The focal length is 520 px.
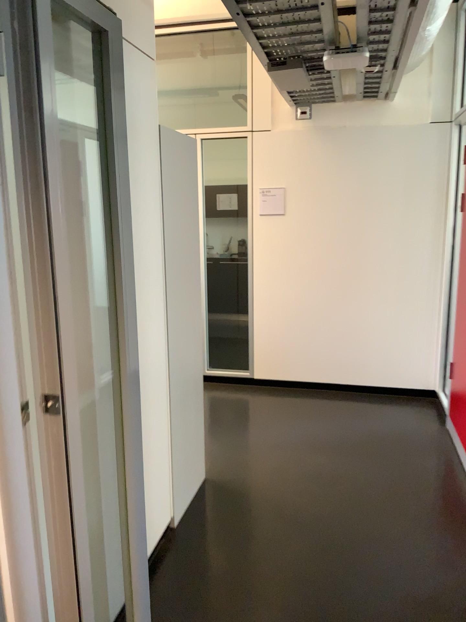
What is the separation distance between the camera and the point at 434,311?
4113mm

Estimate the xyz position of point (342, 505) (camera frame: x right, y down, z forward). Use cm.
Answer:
(57, 105, 269)

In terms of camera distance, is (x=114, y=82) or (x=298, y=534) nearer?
(x=114, y=82)

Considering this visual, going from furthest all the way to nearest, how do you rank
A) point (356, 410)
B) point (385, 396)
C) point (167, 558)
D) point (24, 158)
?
point (385, 396), point (356, 410), point (167, 558), point (24, 158)

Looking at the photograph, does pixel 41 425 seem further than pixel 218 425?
No

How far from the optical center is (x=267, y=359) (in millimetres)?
4527

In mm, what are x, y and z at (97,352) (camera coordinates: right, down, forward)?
(-459, 164, 1757)

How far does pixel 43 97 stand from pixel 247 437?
9.02 feet

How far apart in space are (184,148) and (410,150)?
2221 millimetres

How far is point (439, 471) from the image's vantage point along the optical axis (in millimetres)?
3051

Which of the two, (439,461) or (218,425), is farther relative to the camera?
(218,425)

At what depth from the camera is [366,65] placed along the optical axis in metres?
2.72

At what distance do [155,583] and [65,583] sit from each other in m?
0.82

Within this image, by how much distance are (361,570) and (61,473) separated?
147 cm

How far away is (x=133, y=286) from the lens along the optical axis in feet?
5.59

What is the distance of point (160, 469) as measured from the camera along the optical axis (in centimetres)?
229

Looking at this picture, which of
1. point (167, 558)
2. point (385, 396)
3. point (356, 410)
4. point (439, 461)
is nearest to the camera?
point (167, 558)

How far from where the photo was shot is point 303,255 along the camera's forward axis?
4.29 metres

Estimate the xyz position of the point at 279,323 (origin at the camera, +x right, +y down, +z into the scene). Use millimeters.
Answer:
(406, 163, 4445)

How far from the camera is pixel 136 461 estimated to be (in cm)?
175

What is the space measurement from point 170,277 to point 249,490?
127cm

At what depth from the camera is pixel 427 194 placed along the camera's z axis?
13.1 ft

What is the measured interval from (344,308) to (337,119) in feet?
4.96
